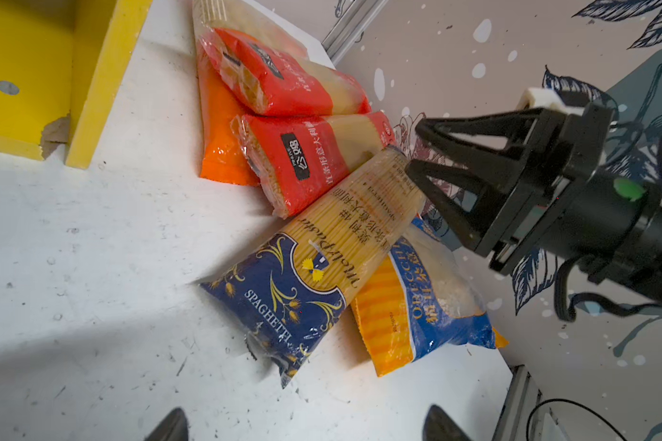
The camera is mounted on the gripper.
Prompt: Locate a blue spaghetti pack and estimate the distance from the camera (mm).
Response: (308, 263), 239 mm

